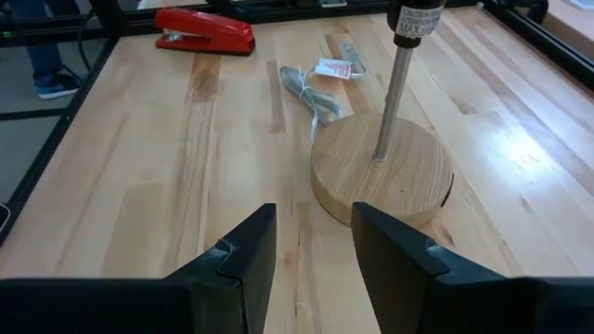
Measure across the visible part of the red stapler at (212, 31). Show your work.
Real span ≈ 16.8 cm
Opposite edges: (156, 26), (253, 36)
Span in pixels = sqrt((253 - 156)^2 + (36 - 26)^2) = 98 px
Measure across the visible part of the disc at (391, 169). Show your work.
Real span ≈ 13.6 cm
Opposite edges: (311, 167), (452, 172)
Span in pixels = sqrt((452 - 311)^2 + (172 - 167)^2) = 141 px
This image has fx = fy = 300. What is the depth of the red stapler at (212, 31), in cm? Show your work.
Depth = focal length * real span / span in pixels = 300 * 16.8 / 98 = 51.4 cm
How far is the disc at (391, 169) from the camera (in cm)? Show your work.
Depth = focal length * real span / span in pixels = 300 * 13.6 / 141 = 28.9 cm
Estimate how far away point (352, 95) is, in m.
0.430
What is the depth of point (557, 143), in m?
0.355
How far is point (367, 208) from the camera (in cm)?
10.3
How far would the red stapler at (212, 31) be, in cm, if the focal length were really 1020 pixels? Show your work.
Depth = focal length * real span / span in pixels = 1020 * 16.8 / 98 = 174.9 cm
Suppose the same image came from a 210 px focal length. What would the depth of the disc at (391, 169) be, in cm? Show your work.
Depth = focal length * real span / span in pixels = 210 * 13.6 / 141 = 20.3 cm
